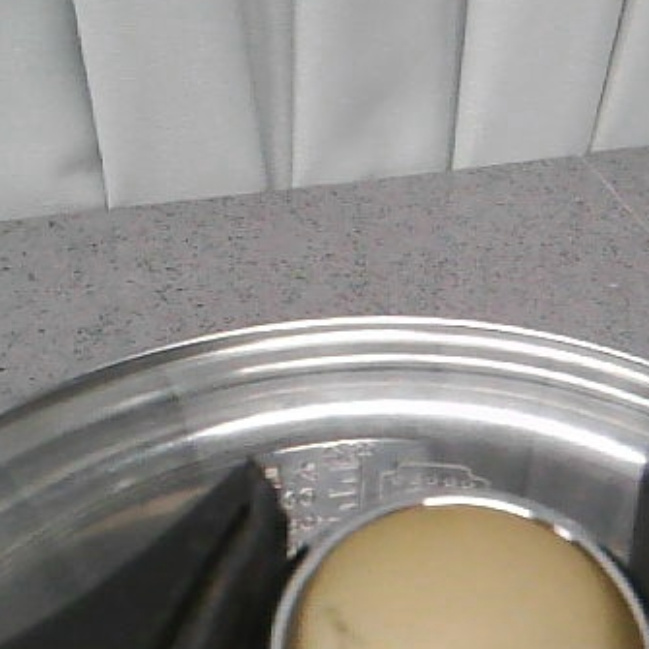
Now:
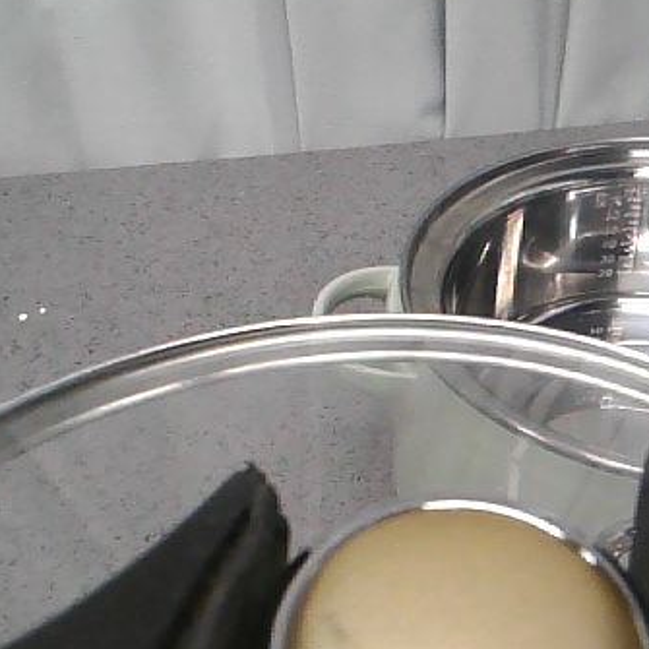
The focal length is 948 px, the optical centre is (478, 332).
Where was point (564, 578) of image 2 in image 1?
moved
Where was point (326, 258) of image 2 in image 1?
out of view
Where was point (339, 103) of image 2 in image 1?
out of view
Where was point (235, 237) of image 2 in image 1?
out of view
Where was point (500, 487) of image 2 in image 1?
out of view
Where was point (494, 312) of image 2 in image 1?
out of view
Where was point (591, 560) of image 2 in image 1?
moved
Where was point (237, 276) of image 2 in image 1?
out of view
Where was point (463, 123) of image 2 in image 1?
[141, 185]
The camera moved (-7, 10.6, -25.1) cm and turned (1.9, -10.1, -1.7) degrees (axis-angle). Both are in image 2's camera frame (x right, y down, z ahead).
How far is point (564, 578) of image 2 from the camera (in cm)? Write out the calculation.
Match in image 1: it moved, so can't triangulate
Depth by eye ~ 10.2 cm
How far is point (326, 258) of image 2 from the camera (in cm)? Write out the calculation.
Match in image 1: out of view, so can't triangulate
Depth by eye ~ 63.8 cm
